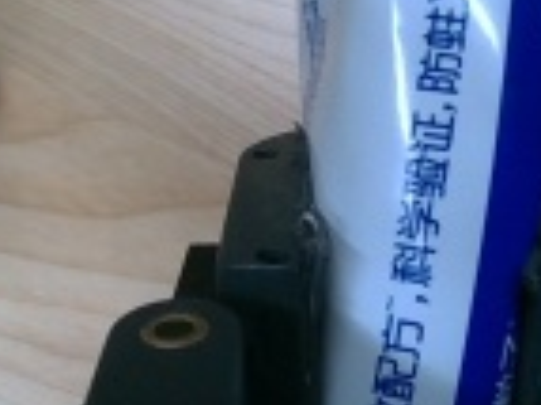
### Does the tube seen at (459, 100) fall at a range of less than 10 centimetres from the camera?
yes

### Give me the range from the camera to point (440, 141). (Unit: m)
0.071 metres

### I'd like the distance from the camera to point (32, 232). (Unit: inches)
7.7 inches

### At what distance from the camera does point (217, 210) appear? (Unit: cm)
18.6 centimetres

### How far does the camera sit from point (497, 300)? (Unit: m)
0.075 metres

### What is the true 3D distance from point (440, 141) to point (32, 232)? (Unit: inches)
5.6 inches

